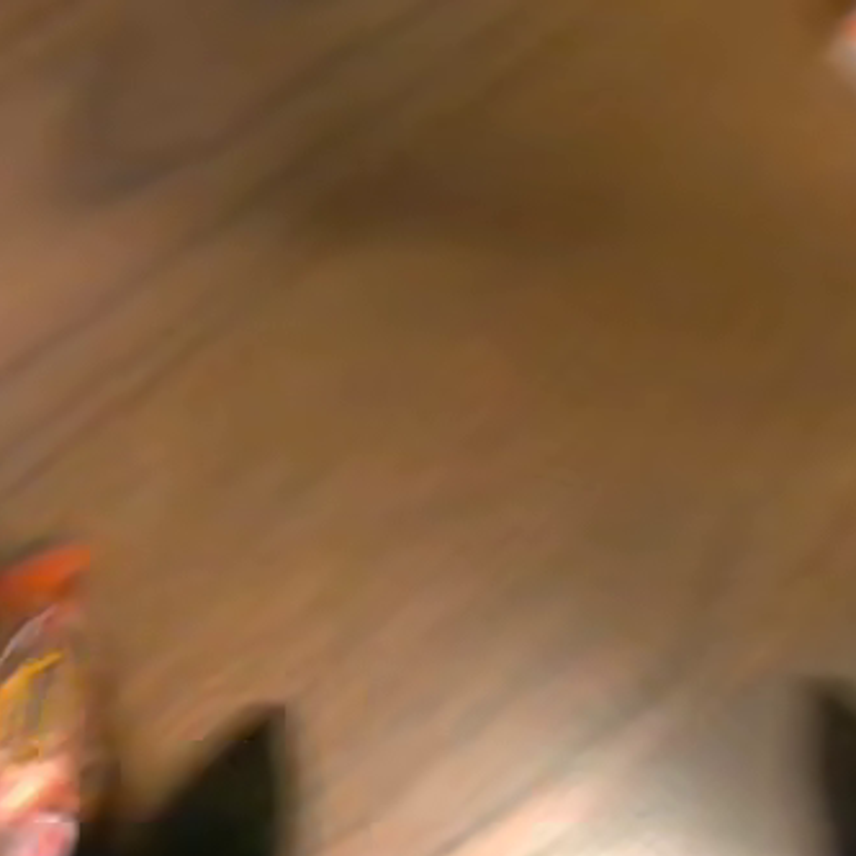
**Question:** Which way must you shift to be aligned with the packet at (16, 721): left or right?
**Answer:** Left.

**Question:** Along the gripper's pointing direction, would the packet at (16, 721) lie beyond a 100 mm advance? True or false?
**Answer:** True.

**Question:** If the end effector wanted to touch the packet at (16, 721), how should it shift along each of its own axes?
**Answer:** Left 161 mm, down 112 mm, forward 130 mm.

